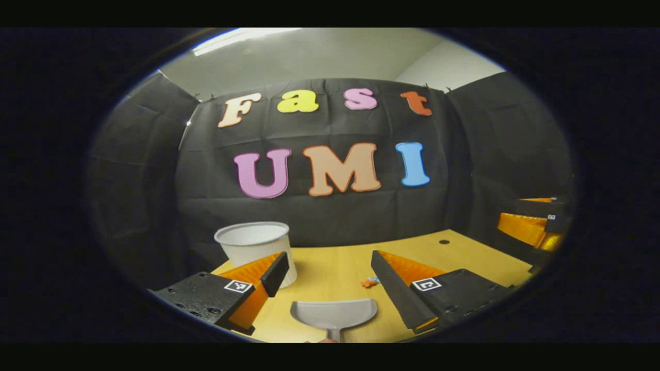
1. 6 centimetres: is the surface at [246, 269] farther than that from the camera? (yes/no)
yes
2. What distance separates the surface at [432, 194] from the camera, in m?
0.728 metres
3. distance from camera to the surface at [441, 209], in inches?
28.6 inches
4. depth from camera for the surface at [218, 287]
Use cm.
5.8 centimetres
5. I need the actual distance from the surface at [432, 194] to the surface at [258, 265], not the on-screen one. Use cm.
85.7 centimetres
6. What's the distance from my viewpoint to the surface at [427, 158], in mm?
748 millimetres
